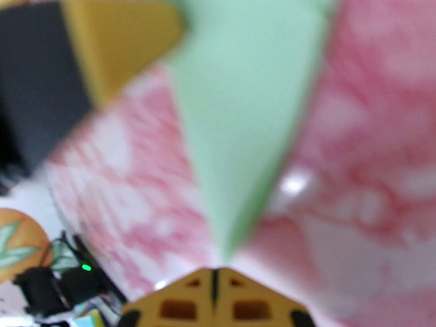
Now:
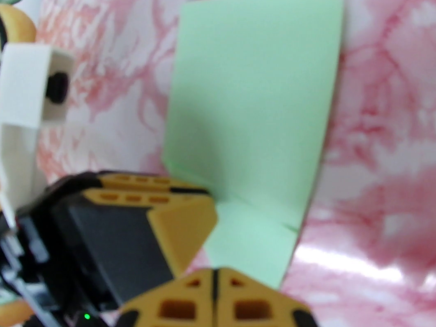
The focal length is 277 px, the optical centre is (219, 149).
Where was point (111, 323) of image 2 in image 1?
[110, 273]
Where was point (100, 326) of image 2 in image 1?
[100, 278]
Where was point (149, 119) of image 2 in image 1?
out of view
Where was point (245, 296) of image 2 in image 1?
on the gripper
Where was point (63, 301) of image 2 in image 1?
moved
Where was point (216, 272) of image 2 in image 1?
on the gripper
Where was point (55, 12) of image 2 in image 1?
out of view
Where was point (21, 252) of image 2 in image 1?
out of view
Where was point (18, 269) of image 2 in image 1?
out of view
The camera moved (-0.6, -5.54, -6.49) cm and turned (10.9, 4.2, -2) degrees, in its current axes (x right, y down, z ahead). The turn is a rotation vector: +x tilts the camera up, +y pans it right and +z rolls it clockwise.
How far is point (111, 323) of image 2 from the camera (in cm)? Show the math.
Match in image 1: (110, 273)
Lens distortion: too large to triangulate
Depth by eye ≈ 34.6 cm
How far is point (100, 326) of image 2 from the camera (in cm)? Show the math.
Match in image 1: (100, 278)
Lens distortion: too large to triangulate
Depth by eye ≈ 35.7 cm
